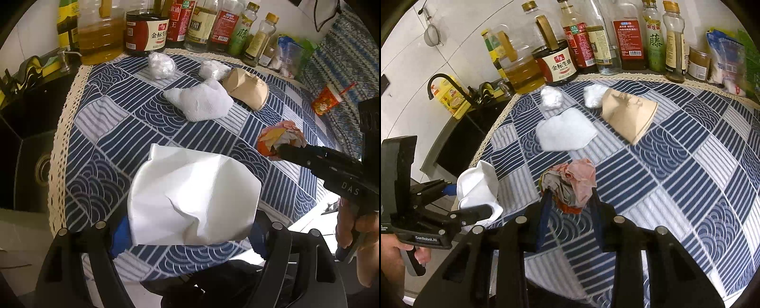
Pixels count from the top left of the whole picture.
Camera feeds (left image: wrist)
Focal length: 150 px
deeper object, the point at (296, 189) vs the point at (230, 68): The point at (230, 68).
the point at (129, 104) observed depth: 20.6 cm.
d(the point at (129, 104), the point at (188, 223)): 19.8 cm.
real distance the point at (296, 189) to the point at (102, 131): 33.7 cm.
